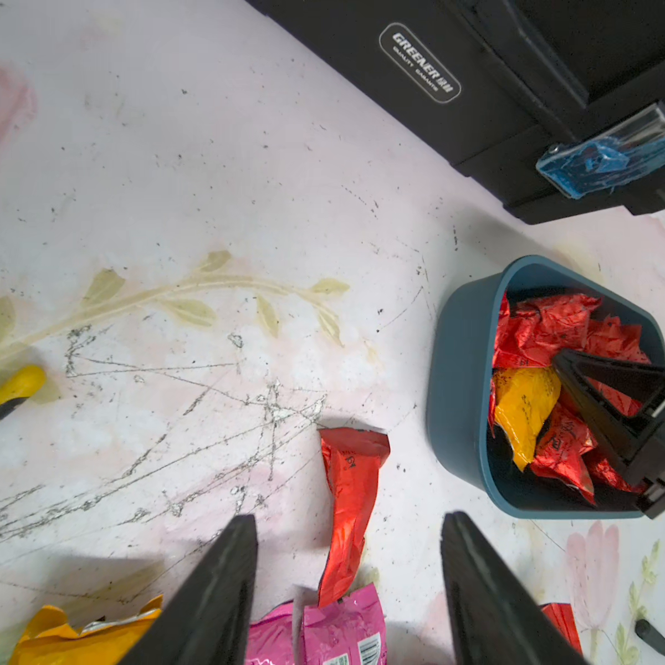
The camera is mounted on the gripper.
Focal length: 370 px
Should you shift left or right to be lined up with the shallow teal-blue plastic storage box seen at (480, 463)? Right.
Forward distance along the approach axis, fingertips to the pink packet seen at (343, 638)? Around 56 mm.
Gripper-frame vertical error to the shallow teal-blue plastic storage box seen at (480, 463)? Down by 84 mm.
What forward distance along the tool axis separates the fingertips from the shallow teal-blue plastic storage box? Around 104 mm.
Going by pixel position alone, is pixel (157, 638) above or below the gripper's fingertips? Below.
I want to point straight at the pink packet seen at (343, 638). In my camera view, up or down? Down.
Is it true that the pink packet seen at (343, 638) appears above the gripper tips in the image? No.
